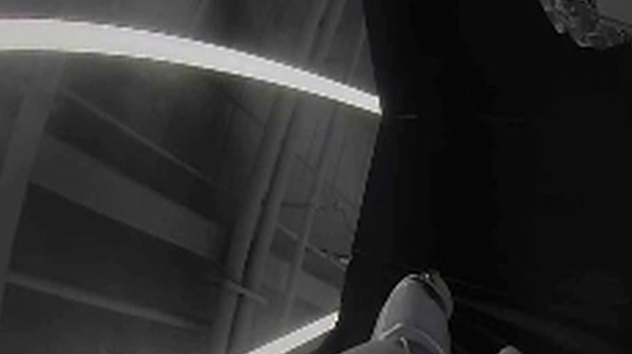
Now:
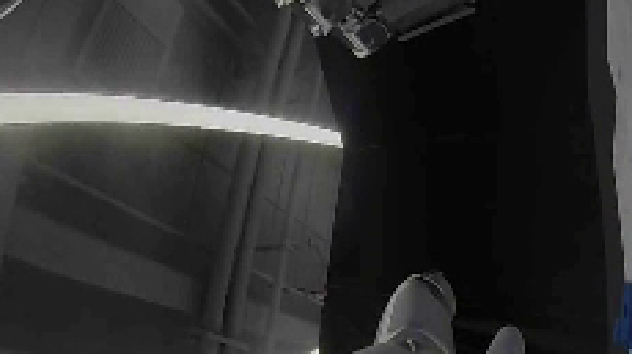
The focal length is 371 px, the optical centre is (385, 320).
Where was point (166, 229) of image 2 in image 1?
[194, 172]
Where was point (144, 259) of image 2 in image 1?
[169, 200]
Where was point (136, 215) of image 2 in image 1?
[164, 155]
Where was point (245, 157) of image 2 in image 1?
[279, 111]
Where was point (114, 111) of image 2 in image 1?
[150, 47]
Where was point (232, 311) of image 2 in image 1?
[254, 263]
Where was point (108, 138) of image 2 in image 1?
[142, 75]
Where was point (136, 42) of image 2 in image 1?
out of view
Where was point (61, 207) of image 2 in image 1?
[90, 139]
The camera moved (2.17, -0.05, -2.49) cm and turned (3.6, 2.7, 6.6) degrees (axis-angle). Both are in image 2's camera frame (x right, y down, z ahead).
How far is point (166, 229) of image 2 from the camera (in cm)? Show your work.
In image 1: (194, 172)
Lens distortion: too large to triangulate
Depth by eye ~ 199.2 cm
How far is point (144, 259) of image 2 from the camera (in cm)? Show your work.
In image 1: (169, 200)
Lens distortion: too large to triangulate
Depth by eye ~ 190.2 cm
